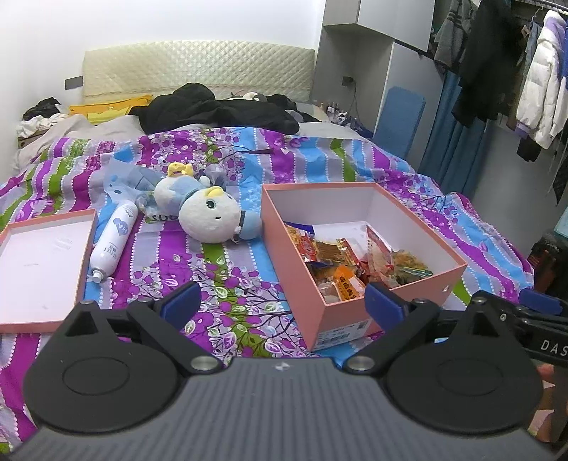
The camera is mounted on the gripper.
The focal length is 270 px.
Check whether the width of the plush toy located at column 208, row 213 is under 30 cm. (yes/no) -> Yes
The pink box located at column 324, row 325 and the plush toy located at column 208, row 213: which one is nearer to the camera? -> The pink box
If I drew a straight line from the plush toy located at column 208, row 213 to the pink box located at column 324, row 325, how long would it be? -> ~31.1 cm
